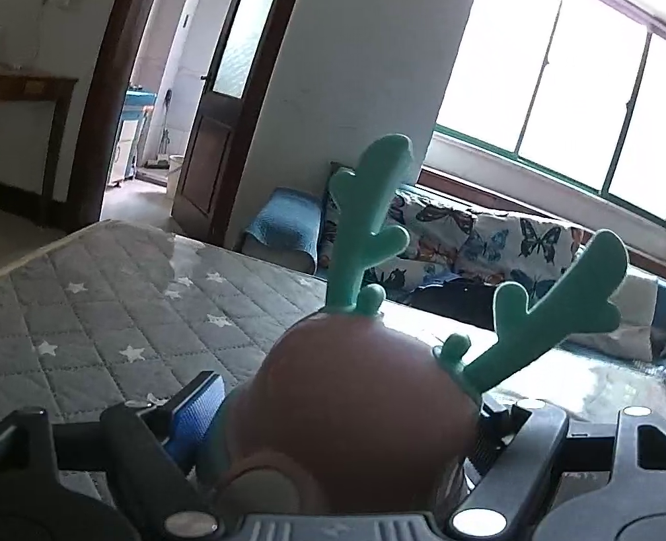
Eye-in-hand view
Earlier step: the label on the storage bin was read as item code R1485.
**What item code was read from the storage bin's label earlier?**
The item code read from the label was R1485.

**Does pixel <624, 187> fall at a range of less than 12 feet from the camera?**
yes

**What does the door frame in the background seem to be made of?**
Dark brown wood

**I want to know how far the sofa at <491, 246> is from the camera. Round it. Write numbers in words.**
seven feet

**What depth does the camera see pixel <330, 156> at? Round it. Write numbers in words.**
seven feet

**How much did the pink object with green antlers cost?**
Can't tell from the photo

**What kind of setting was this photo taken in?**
It was taken indoors, in a room of a home with a large window and an open door.

